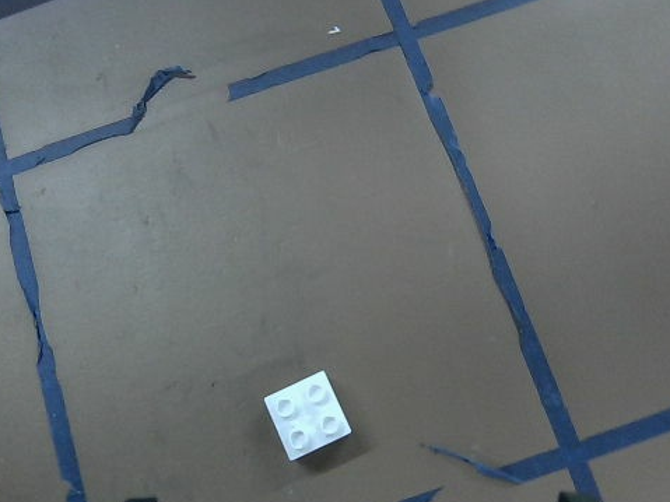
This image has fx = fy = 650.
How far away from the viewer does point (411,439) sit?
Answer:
0.315 m
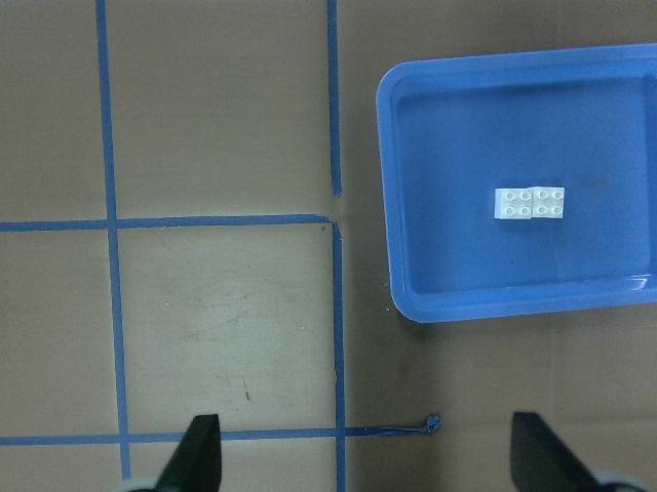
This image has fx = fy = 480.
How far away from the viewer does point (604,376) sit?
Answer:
0.532 m
